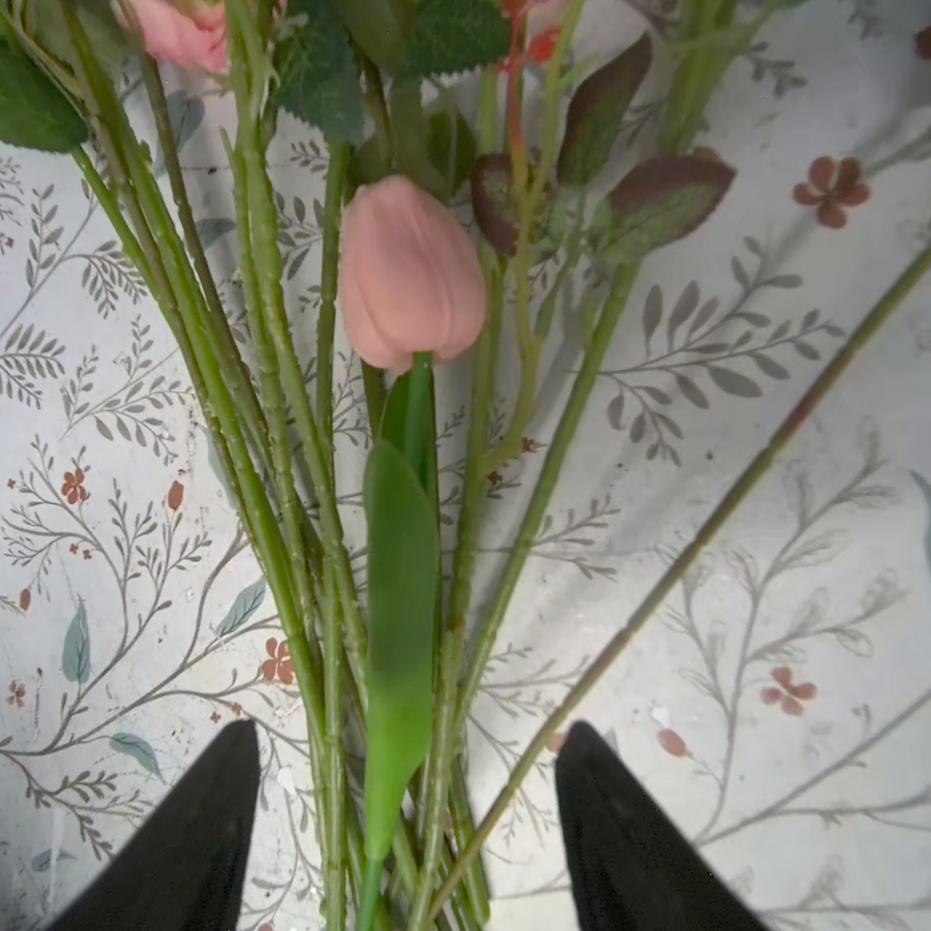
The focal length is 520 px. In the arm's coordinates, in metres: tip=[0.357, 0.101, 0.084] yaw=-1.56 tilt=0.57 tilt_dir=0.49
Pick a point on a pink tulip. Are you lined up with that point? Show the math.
Pink tulip: at (412, 274)
Going straight down, the gripper lands at: (455, 659)
Offset right in the picture ~ -0.003 m
Offset up in the picture ~ 0.089 m
Picture right, in the arm's axes = (cos(yaw), sin(yaw)) = (cos(-1.56), sin(-1.56)) = (0.011, -1.000)
Picture up, in the arm's axes = (-sin(yaw), cos(yaw)) = (1.000, 0.011)
Move = offset right * picture right + offset up * picture up = -0.003 * (0.011, -1.000) + 0.089 * (1.000, 0.011) = (0.089, 0.004) m
Goal = tip + move = (0.357, 0.101) + (0.089, 0.004) = (0.446, 0.105) m
Length of the move = sqrt(0.089**2 + 0.004**2) = 0.089 m
Lined up (within 0.02 m)? 0.089 >= 0.02, so no
